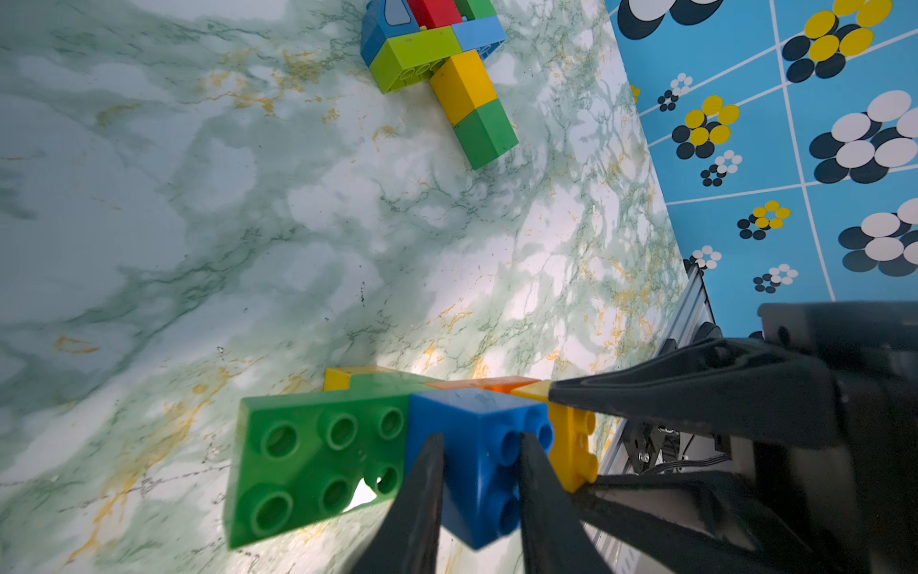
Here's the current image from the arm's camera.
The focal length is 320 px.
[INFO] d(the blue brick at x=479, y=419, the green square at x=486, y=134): 21.8 cm
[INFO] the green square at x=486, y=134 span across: 4.3 cm
